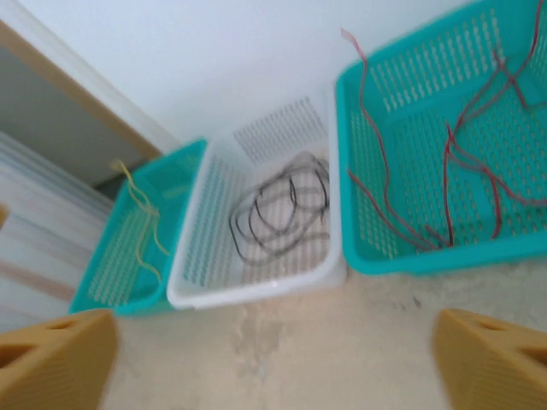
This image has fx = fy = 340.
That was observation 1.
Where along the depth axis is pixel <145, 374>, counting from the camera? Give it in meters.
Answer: It's 0.556m away.
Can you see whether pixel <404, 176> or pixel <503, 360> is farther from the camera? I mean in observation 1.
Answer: Pixel <404, 176> is more distant.
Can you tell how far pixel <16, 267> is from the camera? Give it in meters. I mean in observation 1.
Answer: About 0.754m.
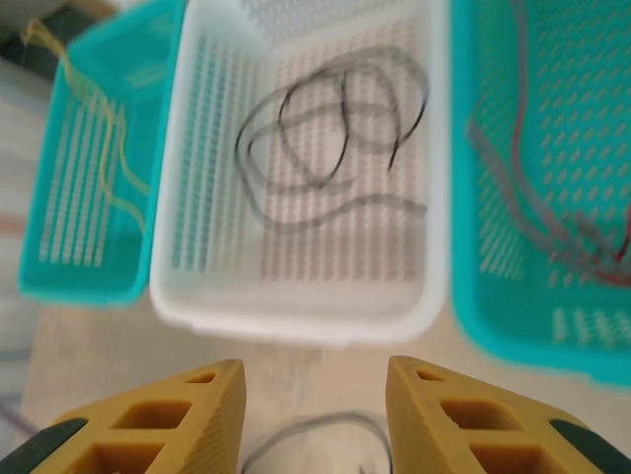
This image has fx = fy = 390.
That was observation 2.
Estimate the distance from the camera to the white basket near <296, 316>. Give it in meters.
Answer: Close to 0.271m.
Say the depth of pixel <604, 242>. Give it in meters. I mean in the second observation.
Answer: Roughly 0.265m.
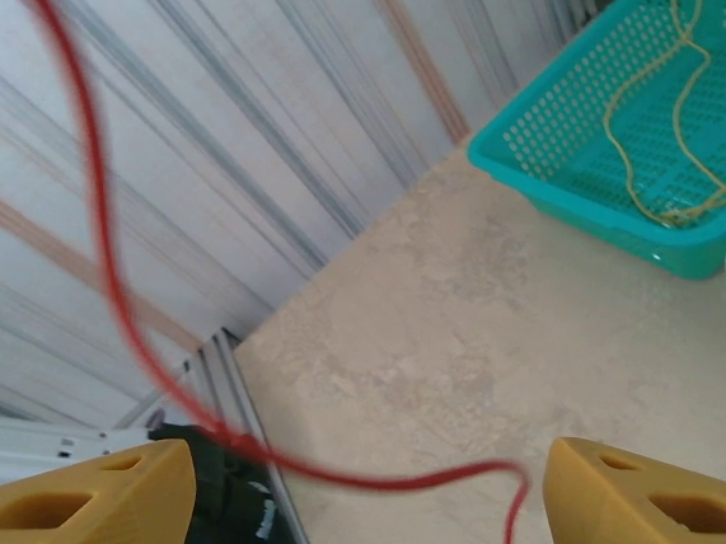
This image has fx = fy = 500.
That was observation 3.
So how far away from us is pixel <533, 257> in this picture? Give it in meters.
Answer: Around 0.522m.
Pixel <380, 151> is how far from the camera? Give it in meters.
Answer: It's 0.746m away.
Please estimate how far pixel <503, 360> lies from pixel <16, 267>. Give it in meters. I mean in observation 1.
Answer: 0.934m
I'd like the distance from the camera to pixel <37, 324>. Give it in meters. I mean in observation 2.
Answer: 0.653m, roughly.
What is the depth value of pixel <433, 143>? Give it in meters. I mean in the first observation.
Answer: Roughly 0.469m.
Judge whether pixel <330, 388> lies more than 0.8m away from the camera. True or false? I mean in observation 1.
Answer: False
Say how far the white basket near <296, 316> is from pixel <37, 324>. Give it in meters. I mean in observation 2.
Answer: Somewhere around 0.601m.
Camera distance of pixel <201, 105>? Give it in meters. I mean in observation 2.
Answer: Its depth is about 0.401m.
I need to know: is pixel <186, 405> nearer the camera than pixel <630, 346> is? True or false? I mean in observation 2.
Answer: True
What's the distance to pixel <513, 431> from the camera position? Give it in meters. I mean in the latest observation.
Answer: Roughly 0.423m.
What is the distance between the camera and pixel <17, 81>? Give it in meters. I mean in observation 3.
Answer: I'd estimate 0.527m.
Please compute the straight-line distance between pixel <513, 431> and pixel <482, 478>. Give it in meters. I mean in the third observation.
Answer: The distance is about 0.047m.
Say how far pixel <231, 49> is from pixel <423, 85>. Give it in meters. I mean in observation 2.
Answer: ~0.216m
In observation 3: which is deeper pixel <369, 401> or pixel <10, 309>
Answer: It would be pixel <10, 309>.
